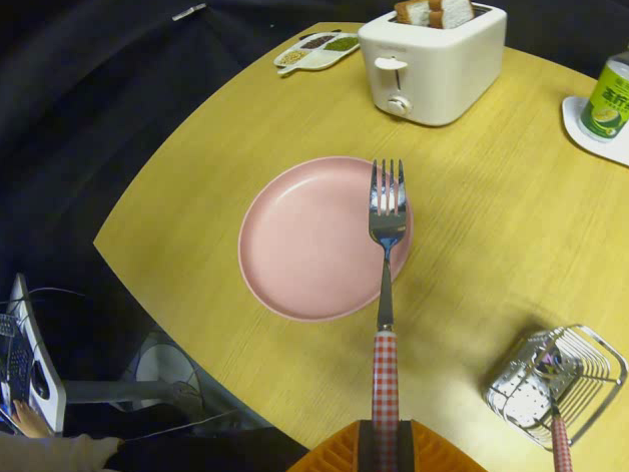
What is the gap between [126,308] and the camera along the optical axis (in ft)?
4.075

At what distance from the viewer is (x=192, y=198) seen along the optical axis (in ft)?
1.622

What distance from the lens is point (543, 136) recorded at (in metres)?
0.348

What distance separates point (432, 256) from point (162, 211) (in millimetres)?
428

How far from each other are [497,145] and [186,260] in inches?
17.69

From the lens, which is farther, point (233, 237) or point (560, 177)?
point (233, 237)

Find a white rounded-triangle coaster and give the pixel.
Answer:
(622, 147)

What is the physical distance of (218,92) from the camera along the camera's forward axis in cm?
63.9

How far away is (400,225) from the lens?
18.6 cm

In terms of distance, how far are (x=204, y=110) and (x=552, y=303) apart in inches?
27.69

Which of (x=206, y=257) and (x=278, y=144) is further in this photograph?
(x=278, y=144)

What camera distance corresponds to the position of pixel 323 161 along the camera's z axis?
1.285ft

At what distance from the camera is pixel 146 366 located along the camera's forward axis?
50.08 inches

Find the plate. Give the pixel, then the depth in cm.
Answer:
(301,240), 38.0 cm

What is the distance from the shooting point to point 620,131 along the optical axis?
300mm

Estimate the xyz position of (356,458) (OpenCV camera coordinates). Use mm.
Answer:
(10, 86, 87)

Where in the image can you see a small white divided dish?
[318,49]

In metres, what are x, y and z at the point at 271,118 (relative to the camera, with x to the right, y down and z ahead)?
(-0.080, -0.226, 0.518)

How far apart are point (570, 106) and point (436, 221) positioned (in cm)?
32.0

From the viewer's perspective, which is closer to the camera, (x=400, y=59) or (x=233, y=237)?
(x=400, y=59)

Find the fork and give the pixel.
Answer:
(387, 266)
